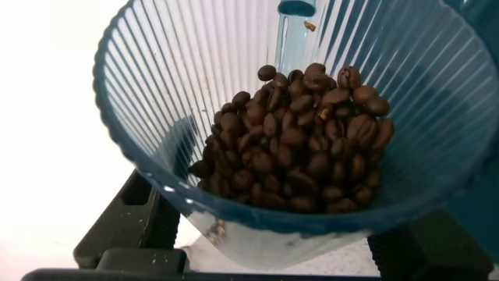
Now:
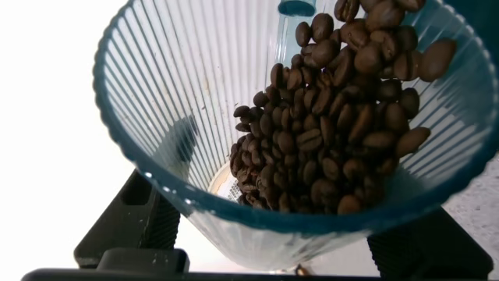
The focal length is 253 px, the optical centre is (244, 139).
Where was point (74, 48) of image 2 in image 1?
out of view
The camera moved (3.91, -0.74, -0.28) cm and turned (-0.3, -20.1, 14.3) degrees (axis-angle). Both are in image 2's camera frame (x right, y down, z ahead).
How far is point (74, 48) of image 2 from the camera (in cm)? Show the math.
Match in image 1: out of view, so can't triangulate
Estimated depth ≈ 33.4 cm
